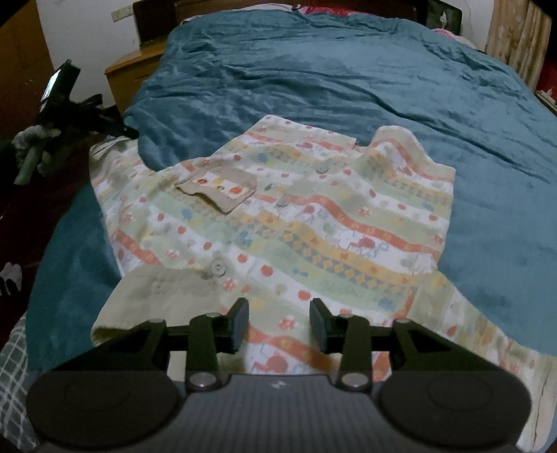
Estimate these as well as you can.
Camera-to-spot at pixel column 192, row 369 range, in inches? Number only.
2.4
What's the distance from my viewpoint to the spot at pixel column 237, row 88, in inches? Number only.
20.4
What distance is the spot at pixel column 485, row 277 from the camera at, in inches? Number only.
7.4
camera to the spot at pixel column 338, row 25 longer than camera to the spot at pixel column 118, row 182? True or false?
True.
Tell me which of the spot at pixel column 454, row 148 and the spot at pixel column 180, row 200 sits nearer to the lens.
spot at pixel column 180, row 200
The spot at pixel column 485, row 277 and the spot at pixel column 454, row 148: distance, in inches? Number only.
9.8
